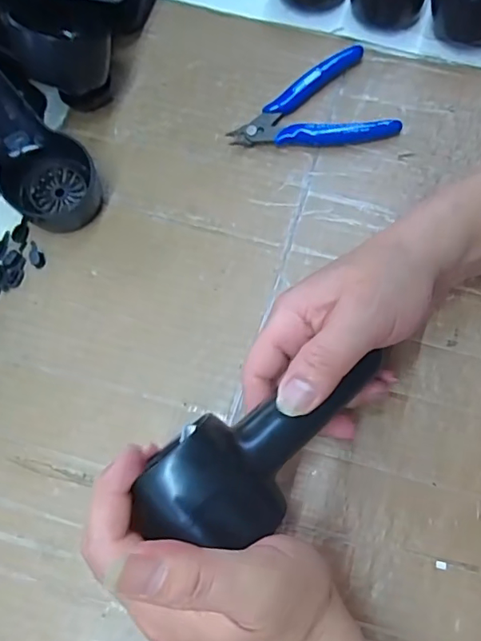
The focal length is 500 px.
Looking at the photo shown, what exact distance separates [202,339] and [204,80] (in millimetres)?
211

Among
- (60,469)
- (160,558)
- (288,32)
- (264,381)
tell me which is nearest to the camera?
(160,558)

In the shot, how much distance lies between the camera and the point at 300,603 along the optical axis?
19.2 cm

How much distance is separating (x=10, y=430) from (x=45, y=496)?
0.051 meters

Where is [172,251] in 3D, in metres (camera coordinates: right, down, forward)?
(-0.044, -0.044, 0.371)

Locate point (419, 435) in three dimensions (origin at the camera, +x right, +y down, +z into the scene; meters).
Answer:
(0.117, 0.076, 0.301)

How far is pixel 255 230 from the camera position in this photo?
1.212 ft

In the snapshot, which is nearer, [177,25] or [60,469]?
[60,469]

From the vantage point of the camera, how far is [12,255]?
0.388 metres

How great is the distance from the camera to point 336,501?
0.293 metres

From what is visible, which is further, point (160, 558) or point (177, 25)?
point (177, 25)

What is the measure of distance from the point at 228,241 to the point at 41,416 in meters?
0.173

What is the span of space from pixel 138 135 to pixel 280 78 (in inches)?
4.60

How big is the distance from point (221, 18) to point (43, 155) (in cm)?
18.5

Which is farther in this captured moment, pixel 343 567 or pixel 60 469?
pixel 60 469

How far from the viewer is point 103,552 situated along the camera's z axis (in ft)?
0.658

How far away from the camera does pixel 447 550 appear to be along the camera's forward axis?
10.74 inches

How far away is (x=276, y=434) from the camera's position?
0.237 m

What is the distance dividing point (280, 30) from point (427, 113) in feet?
0.453

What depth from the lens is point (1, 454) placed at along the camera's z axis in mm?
337

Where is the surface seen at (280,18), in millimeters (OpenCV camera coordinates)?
(39, -236, 434)

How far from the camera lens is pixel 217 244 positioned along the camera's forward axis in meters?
0.369

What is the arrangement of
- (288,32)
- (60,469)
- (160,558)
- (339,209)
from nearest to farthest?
(160,558)
(60,469)
(339,209)
(288,32)
